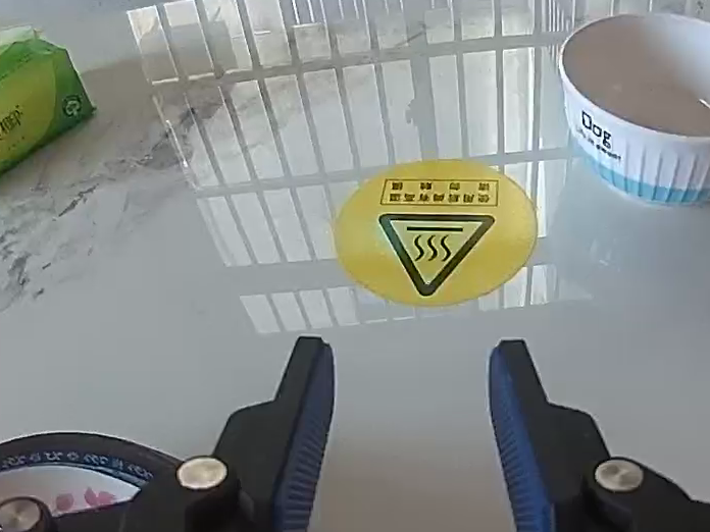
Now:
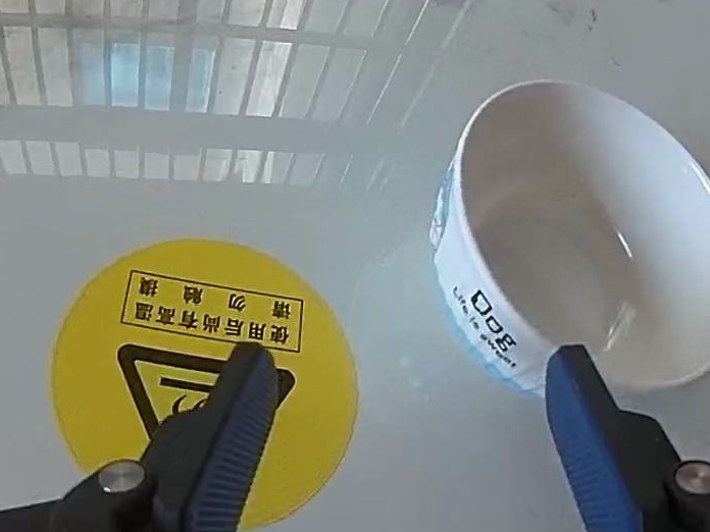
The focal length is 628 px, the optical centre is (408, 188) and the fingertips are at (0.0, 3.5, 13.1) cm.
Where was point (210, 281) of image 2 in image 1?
[436, 178]
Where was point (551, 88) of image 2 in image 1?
[624, 17]
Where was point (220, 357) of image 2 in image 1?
[446, 214]
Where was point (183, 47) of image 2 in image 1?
[410, 68]
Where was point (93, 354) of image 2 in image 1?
[362, 223]
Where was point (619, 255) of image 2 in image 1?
[702, 108]
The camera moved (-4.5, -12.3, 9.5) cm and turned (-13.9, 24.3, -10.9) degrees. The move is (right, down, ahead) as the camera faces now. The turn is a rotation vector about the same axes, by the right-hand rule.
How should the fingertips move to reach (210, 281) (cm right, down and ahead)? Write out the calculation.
Match in image 1: (436, 178)
Lens distortion: small
Without the rotation = (436, 178) rotated by (13.9, -24.3, 10.9) degrees = (171, -8)
Parallax in y = -8 - 281 = -289 px
Pixels from centre = -8 - 188 = -196 px
Depth = (focal length × move down - pixels from centre × move ahead) / parallax = (628 × (-12.3) - (-196) × 9.5) / (-289) = (-7724.4 - (-1862)) / (-289) = -5862.4 / (-289) = 20.3 cm
Right of the camera ≈ -6.7 cm
Down from the camera ≈ 3.1 cm
Offset = (right, down, depth) - fingertips = (-6.7, 3.1, 20.3) - (0.0, 3.5, 13.1) = (-6.7, -0.4, 7.2) cm
Between the fingers? no
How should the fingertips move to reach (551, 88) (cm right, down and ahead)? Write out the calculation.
Match in image 1: (624, 17)
Lens distortion: large, but it has little effect on this depth
Without the rotation = (624, 17) rotated by (13.9, -24.3, 10.9) degrees = (401, -124)
Parallax in y = -124 - 88 = -212 px
Pixels from centre = -124 - 188 = -312 px
Depth = (focal length × move down - pixels from centre × move ahead) / parallax = (628 × (-12.3) - (-312) × 9.5) / (-212) = (-7724.4 - (-2964)) / (-212) = -4760.4 / (-212) = 22.5 cm
Right of the camera ≈ 5.3 cm
Down from the camera ≈ -3.7 cm
Offset = (right, down, depth) - fingertips = (5.3, -3.7, 22.5) - (0.0, 3.5, 13.1) = (5.3, -7.2, 9.4) cm
Between the fingers? no
